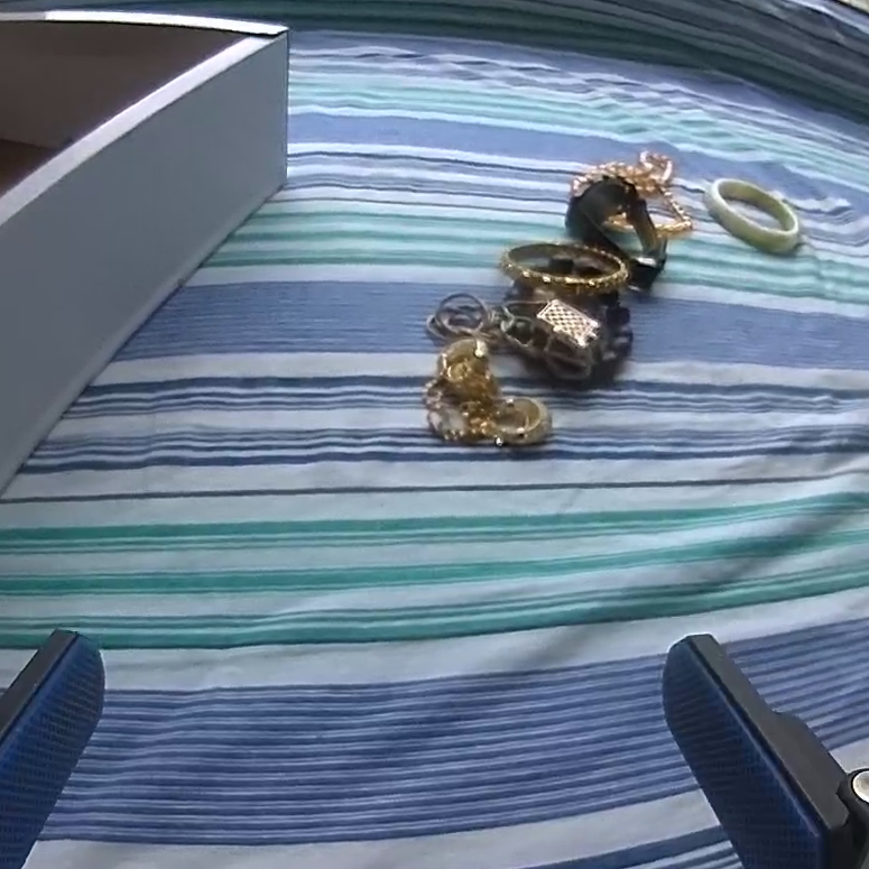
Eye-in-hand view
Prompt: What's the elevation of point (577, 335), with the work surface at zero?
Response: Its height is 2.2 centimetres.

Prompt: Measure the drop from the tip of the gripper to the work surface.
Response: I'd estimate 9.4 centimetres.

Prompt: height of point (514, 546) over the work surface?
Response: Its height is 0.0 centimetres.

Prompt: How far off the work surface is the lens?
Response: It's 21.7 centimetres up.

